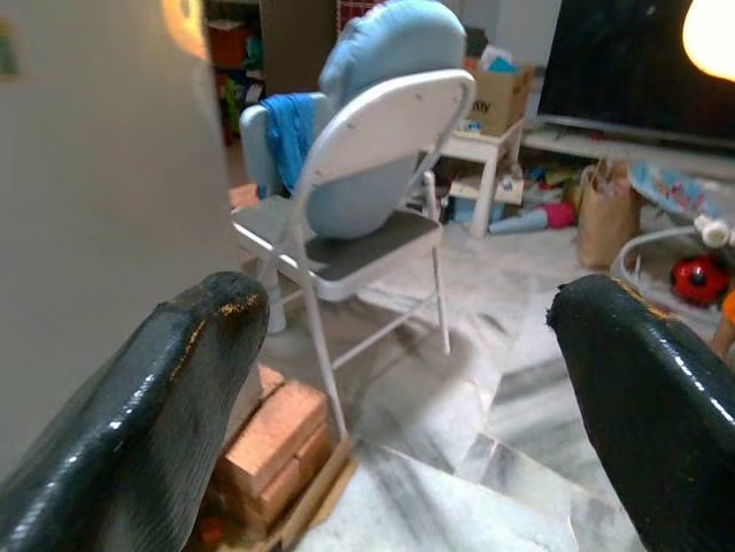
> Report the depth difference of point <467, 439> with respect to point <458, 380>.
-0.157 m.
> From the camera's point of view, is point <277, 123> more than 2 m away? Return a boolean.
False
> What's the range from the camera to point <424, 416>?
1.101 m.
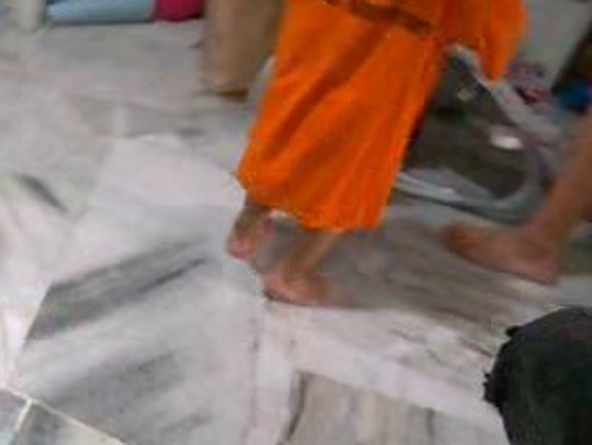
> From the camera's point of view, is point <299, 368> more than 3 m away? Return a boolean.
False
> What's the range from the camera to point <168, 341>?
1.183 m.
